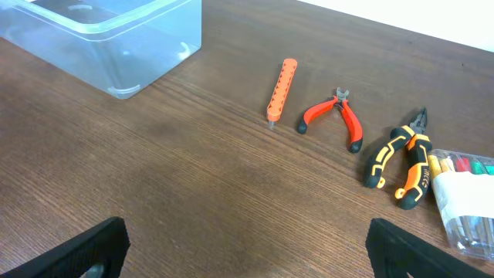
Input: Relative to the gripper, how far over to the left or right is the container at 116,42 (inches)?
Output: Left by 5.3 inches.
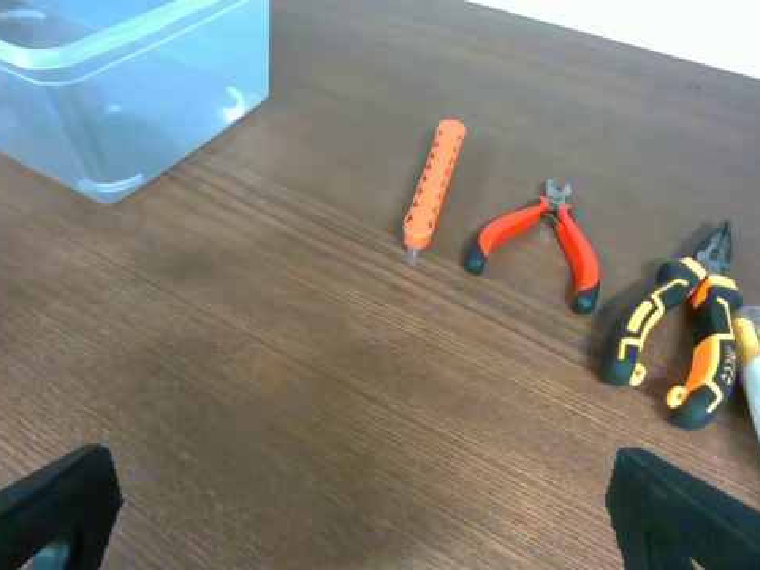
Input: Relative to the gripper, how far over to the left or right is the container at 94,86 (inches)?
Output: Left by 5.3 inches.
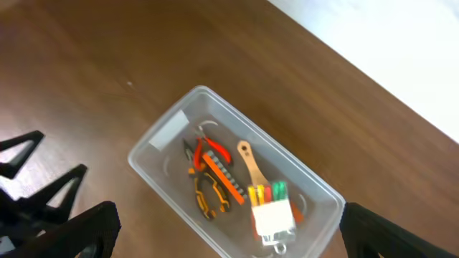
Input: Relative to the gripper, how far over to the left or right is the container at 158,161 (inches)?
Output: Left by 5.6 inches.
